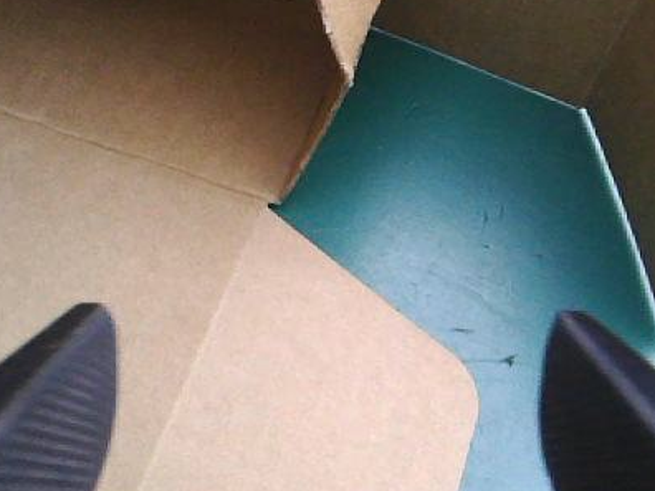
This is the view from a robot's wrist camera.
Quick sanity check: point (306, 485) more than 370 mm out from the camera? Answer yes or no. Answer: no
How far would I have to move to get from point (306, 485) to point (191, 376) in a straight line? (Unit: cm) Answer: 5.3 cm
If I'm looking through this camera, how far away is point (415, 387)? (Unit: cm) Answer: 29.4 cm
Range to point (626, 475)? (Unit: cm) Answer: 9.8 cm
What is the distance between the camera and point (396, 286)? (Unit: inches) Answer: 12.1 in
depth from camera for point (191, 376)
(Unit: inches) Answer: 11.3 in
